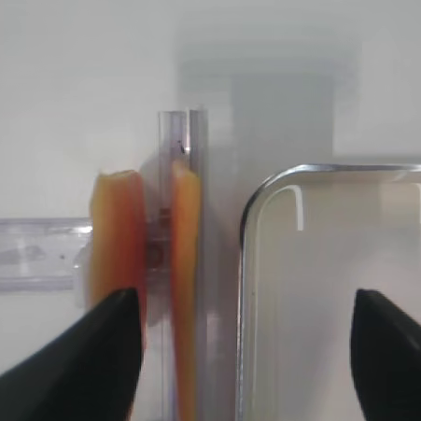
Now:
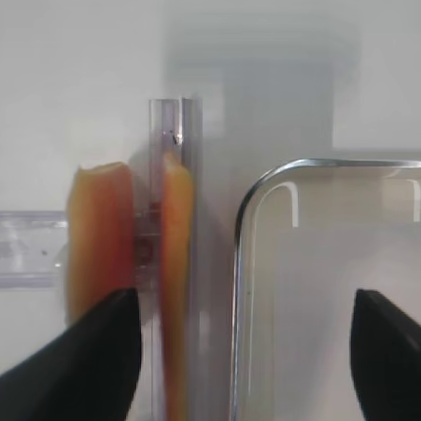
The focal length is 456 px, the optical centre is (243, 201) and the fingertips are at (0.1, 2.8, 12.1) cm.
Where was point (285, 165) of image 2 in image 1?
[286, 171]
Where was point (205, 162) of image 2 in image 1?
[211, 170]
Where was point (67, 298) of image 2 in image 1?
[88, 298]
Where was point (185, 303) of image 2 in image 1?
[194, 303]
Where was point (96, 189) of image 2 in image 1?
[115, 192]
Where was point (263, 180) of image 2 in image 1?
[266, 185]
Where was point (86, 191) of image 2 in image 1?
[106, 194]
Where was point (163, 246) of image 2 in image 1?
[174, 248]
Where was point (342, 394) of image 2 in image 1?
[343, 396]
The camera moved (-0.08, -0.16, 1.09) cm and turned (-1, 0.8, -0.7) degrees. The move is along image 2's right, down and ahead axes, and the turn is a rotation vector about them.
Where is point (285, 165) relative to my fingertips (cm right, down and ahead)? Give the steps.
In image 1: (286, 171)
Lens distortion: small
Without the rotation = (286, 171) rotated by (1, -0.8, 0.7) degrees = (280, 164)
Parallax in x = 280 - 285 = -5 px, too small to triangulate
Estimated depth ~ 20.1 cm
Right of the camera = (x - centre x) * depth / focal length = (285 - 243) * 20.1 / 456 = 1.9 cm
Down from the camera = (y - centre y) * depth / focal length = (165 - 201) * 20.1 / 456 = -1.6 cm
From the fingertips = (right, down, depth) - fingertips = (1.9, -1.6, 20.1) - (0.1, 2.8, 12.1) = (1.8, -4.4, 8.0) cm
Would closing now pinch that exact spot? no
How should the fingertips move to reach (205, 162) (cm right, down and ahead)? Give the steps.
In image 1: (211, 170)
Lens distortion: small
Without the rotation = (211, 170) rotated by (1, -0.8, 0.7) degrees = (205, 162)
Parallax in x = 205 - 205 = 0 px, too small to triangulate
Estimated depth ~ 20.6 cm
Right of the camera = (x - centre x) * depth / focal length = (205 - 243) * 20.6 / 456 = -1.7 cm
Down from the camera = (y - centre y) * depth / focal length = (162 - 201) * 20.6 / 456 = -1.8 cm
From the fingertips = (right, down, depth) - fingertips = (-1.7, -1.8, 20.6) - (0.1, 2.8, 12.1) = (-1.8, -4.6, 8.5) cm
Would closing now pinch that exact spot? no
